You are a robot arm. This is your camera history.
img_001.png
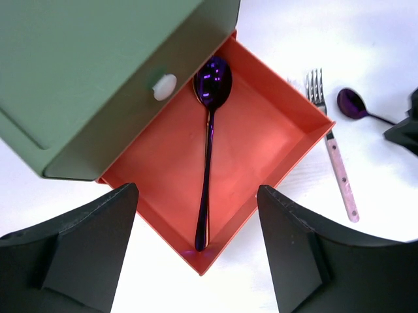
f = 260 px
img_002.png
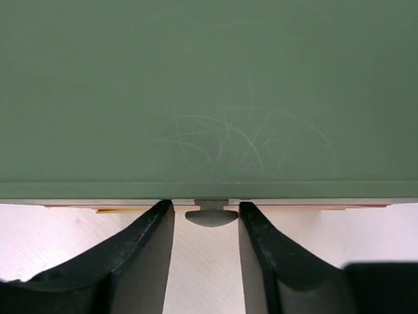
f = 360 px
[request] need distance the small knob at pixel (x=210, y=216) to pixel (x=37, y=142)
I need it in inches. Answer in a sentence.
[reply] The small knob at pixel (x=210, y=216) and pixel (x=37, y=142) are 2.6 in apart.
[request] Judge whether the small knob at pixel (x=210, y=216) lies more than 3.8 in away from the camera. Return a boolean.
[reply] true
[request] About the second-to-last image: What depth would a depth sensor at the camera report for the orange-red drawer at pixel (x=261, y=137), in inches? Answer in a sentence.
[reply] The scene depth at the orange-red drawer at pixel (x=261, y=137) is 11.5 in.
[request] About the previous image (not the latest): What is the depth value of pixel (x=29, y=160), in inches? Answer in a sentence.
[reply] The camera is separated from pixel (x=29, y=160) by 5.6 in.
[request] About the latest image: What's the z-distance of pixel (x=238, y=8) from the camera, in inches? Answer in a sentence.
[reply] Measured from the camera, pixel (x=238, y=8) is 4.8 in away.
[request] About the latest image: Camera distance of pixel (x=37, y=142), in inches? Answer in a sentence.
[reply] Seen from the camera, pixel (x=37, y=142) lies at a depth of 4.6 in.
